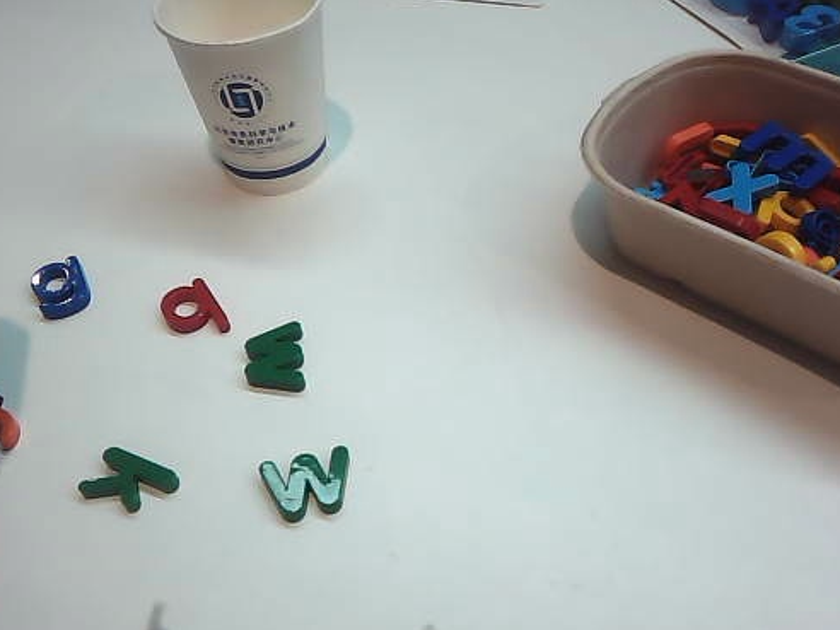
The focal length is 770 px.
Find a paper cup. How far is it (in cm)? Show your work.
Location: (239, 19)
Edges: (184, 77), (320, 75)
Span in pixels = sqrt((320 - 184)^2 + (77 - 75)^2) = 136 px
Physical span ≈ 5.9 cm
Depth = focal length * physical span / span in pixels = 770 * 5.9 / 136 = 33.4 cm
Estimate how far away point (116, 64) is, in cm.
47.3
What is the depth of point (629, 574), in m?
0.24
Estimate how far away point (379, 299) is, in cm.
33.1
